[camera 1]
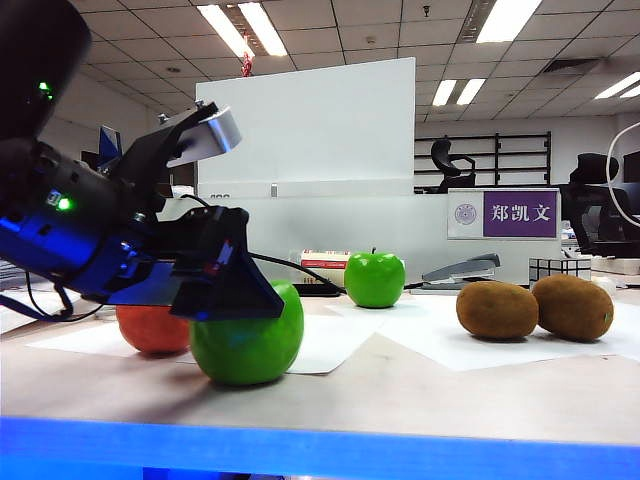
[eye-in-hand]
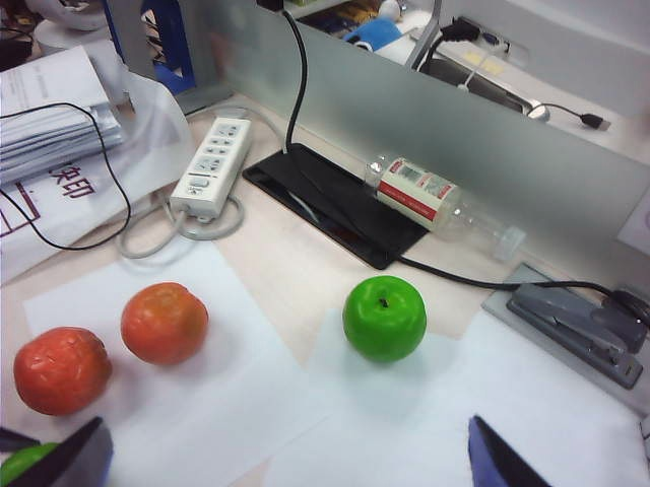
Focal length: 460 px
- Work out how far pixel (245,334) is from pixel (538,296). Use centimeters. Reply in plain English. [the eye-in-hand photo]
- Somewhere around 30.8 cm.
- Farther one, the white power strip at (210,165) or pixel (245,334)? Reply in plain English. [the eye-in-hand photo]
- The white power strip at (210,165) is more distant.
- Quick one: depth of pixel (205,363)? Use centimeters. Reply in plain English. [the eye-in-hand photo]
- Depth: 46.4 cm.
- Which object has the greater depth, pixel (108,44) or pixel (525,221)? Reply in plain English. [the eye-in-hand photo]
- Pixel (108,44) is more distant.
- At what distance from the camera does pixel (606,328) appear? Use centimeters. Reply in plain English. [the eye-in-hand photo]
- Looks like 43.5 cm.
